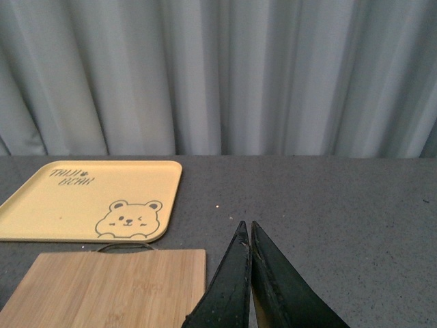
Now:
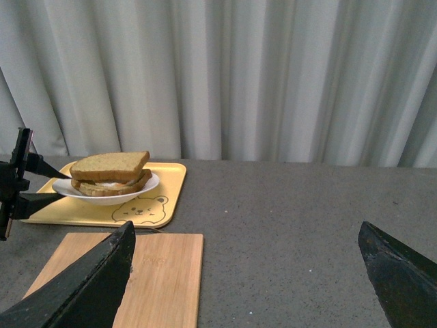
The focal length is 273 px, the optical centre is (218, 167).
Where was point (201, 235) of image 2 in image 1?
[203, 251]
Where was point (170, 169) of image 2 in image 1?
[163, 168]
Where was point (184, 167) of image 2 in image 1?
[180, 165]
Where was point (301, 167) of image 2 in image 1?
[312, 161]
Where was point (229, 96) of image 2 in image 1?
[229, 81]
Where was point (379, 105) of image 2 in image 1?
[401, 88]
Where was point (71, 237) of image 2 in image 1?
[43, 259]
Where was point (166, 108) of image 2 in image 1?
[156, 98]
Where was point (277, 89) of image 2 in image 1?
[284, 73]
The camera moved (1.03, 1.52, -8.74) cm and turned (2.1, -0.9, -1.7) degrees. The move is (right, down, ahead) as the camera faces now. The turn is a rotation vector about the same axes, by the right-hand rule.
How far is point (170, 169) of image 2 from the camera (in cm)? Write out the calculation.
In image 1: (163, 168)
Lens distortion: small
With the camera's turn undone = (163, 168) rotated by (-2.1, 0.9, 1.7) degrees = (167, 176)
Shift in y = 176 − 169 = 7 px, too small to triangulate
Depth by eye ≈ 69.6 cm
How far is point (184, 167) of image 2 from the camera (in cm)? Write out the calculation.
In image 1: (180, 165)
Lens distortion: small
With the camera's turn undone = (180, 165) rotated by (-2.1, 0.9, 1.7) degrees = (184, 174)
Shift in y = 174 − 167 = 7 px, too small to triangulate
Depth by eye ≈ 68.9 cm
